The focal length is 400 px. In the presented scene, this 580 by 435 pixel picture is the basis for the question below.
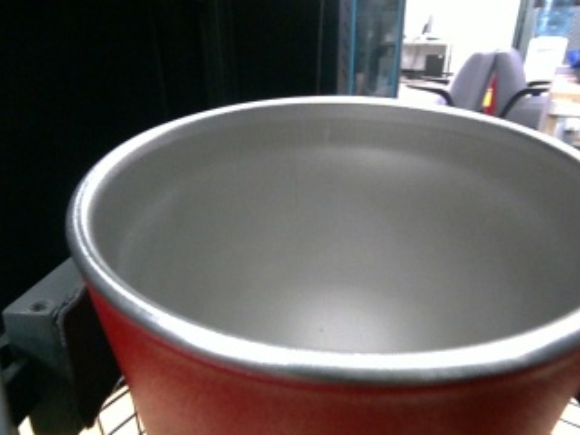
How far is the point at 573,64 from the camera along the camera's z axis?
150.9cm

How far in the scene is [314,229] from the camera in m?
0.162

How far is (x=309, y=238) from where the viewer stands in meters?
0.162

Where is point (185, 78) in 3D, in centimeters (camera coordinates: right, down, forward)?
(-33.0, -44.0, 124.8)

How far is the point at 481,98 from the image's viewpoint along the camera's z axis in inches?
122.97

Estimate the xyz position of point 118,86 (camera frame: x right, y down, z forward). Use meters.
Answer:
(-0.457, -0.351, 1.051)

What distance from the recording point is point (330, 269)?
0.164 m

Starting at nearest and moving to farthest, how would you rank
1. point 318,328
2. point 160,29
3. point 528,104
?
point 318,328 < point 160,29 < point 528,104

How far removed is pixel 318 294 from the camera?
0.542ft

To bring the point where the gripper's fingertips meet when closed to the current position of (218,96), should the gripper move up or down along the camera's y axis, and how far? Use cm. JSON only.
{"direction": "up", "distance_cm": 41.0}

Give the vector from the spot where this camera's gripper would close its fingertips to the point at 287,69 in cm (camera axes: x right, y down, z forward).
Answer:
(-1.8, -48.1, 115.1)

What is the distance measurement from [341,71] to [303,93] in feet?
0.514

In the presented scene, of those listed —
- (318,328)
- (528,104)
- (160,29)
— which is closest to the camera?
(318,328)

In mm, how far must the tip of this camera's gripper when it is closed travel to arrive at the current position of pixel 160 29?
1258

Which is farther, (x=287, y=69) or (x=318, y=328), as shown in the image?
(x=287, y=69)

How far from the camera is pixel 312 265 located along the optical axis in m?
0.164

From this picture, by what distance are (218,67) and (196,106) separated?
5.64 inches

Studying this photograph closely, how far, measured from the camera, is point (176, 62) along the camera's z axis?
3.991ft

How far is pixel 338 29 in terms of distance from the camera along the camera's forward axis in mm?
1217

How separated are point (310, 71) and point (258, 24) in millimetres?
228

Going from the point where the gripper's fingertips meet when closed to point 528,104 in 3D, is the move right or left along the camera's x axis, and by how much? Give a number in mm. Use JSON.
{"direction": "right", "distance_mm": 1853}

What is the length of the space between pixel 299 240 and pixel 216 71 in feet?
4.092

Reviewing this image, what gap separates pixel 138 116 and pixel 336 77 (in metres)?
0.631

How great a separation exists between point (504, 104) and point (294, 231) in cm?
359.0

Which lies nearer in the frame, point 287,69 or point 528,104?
point 287,69

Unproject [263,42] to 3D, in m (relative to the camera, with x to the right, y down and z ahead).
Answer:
(-0.084, -0.561, 1.261)
